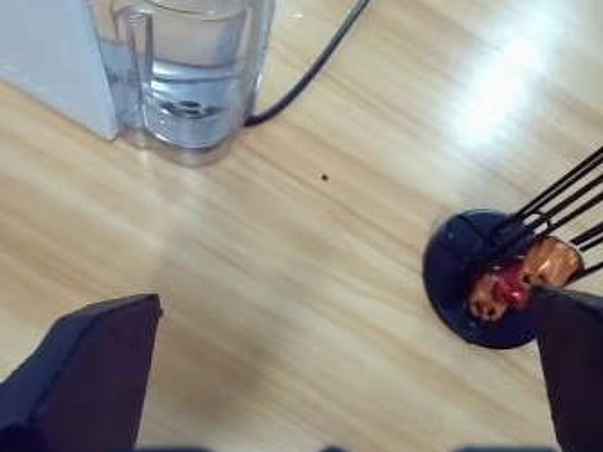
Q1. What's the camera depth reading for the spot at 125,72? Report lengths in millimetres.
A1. approximately 321 millimeters

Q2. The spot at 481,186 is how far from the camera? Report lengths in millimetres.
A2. approximately 434 millimeters

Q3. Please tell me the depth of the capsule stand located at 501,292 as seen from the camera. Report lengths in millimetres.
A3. approximately 336 millimeters

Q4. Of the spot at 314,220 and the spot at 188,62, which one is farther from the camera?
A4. the spot at 314,220

